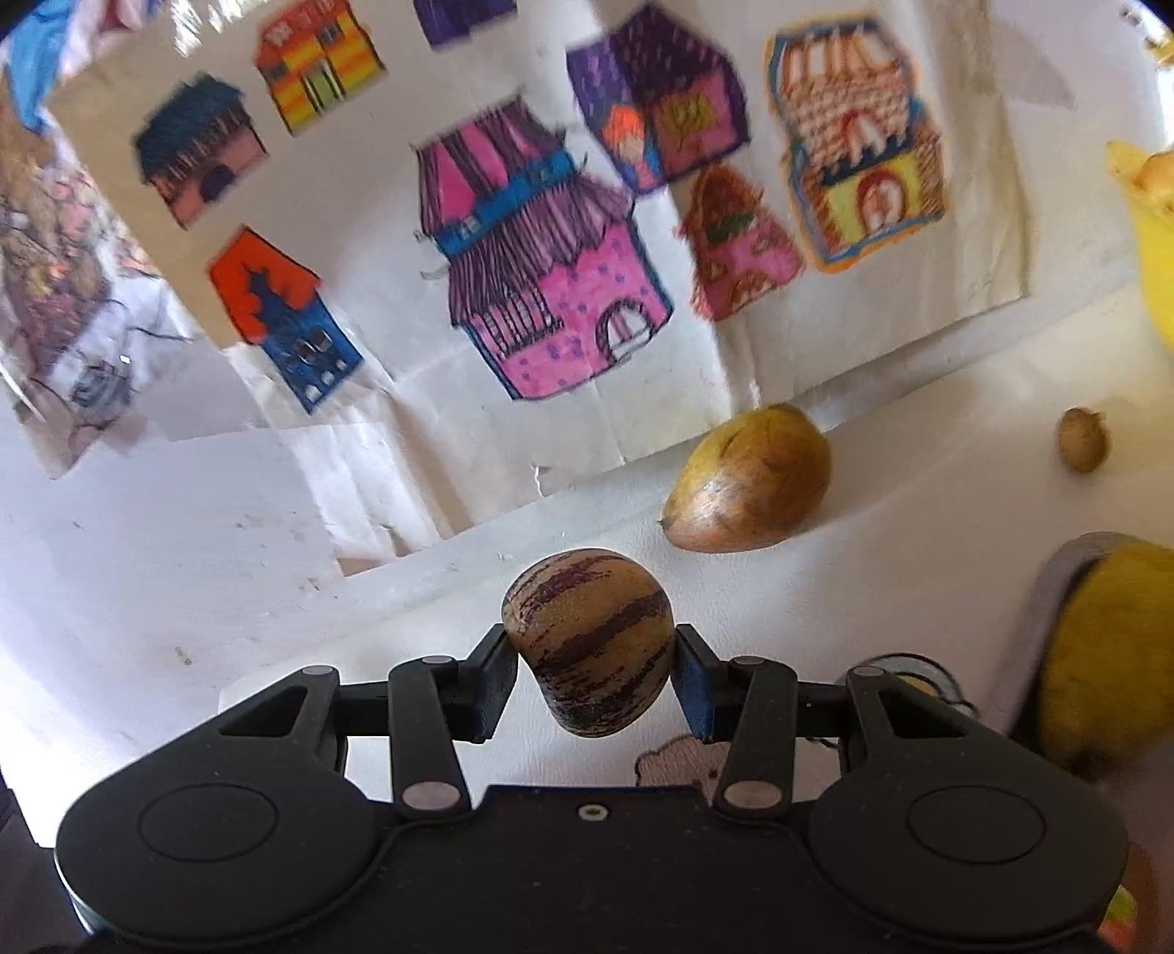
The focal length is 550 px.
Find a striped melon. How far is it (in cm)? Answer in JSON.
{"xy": [588, 641], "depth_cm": 11.6}
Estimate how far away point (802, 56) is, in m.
0.142
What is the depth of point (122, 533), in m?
0.229
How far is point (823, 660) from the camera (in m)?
0.172
